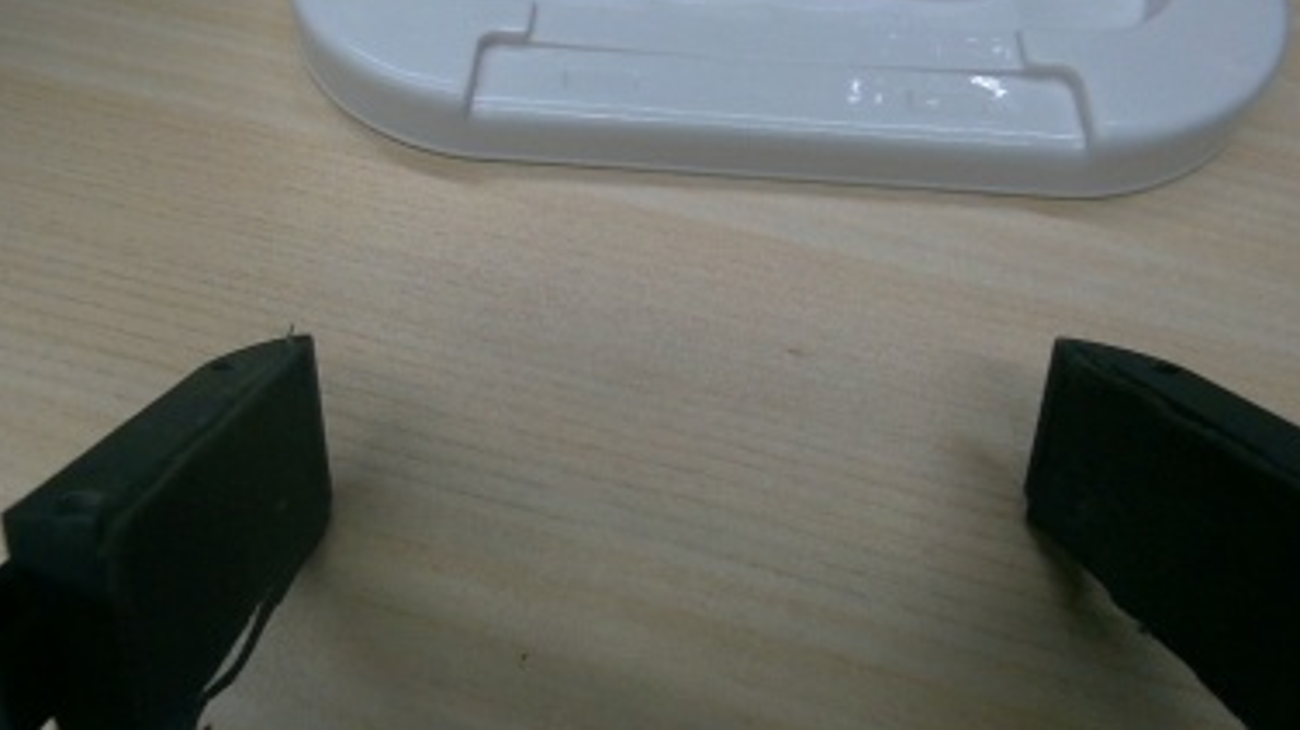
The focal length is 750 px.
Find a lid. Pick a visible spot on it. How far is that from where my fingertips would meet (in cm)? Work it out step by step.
Where the fingertips would meet: pixel (666, 372), depth ≈ 11.2 cm
Lid: pixel (793, 39), depth ≈ 12.5 cm
Ahead = object depth - fingertip depth = 12.5 - 11.2 = 1.3 cm
Right of the fingertips ≈ 2.2 cm
Down from the fingertips ≈ -5.5 cm
Straight-line distance = √(ahead² + right² + down²) = √(1.3² + 2.2² + (-5.5)²) = 6.1 cm
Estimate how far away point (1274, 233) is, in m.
0.117
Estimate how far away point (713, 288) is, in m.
0.112
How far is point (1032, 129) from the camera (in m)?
0.113
